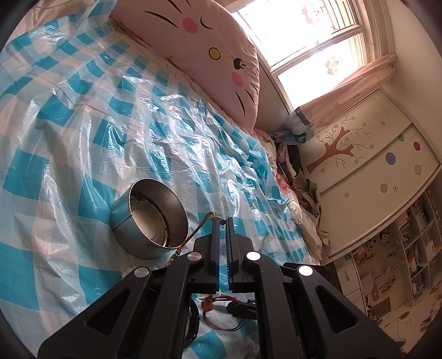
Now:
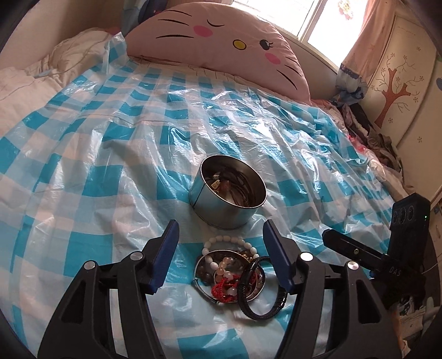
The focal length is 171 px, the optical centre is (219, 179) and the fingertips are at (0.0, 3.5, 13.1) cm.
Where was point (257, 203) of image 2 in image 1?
[176, 244]
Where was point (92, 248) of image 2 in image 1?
[14, 265]
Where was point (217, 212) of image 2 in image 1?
[136, 242]
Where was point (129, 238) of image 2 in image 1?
[50, 262]
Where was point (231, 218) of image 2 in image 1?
[149, 250]
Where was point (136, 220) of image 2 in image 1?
[56, 239]
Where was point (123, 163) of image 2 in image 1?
[50, 156]
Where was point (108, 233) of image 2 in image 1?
[28, 249]
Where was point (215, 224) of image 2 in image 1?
[133, 252]
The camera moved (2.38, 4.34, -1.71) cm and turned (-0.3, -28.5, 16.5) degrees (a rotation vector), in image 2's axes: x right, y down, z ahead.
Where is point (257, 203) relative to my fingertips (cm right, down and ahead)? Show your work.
Match in image 1: (176, 244)
Lens distortion: too large to triangulate
Depth ~ 23.4 cm
Right of the camera = (x - centre x) * depth / focal length = (257 - 219) * 23.4 / 171 = 5.2 cm
Down from the camera = (y - centre y) * depth / focal length = (203 - 179) * 23.4 / 171 = 3.3 cm
From the fingertips = (right, down, depth) - fingertips = (5.2, 3.3, 23.4) - (0.0, 3.5, 13.1) = (5.2, -0.2, 10.3) cm
If I closed now, would that point be between the fingertips? no
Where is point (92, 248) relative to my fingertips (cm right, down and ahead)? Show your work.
Match in image 1: (14, 265)
Lens distortion: too large to triangulate
Depth ~ 13.1 cm
Right of the camera ~ -13.3 cm
Down from the camera ~ 7.2 cm
From the fingertips = (right, down, depth) - fingertips = (-13.3, 7.2, 13.1) - (0.0, 3.5, 13.1) = (-13.3, 3.7, 0.0) cm
If I closed now, would that point be between the fingertips? no
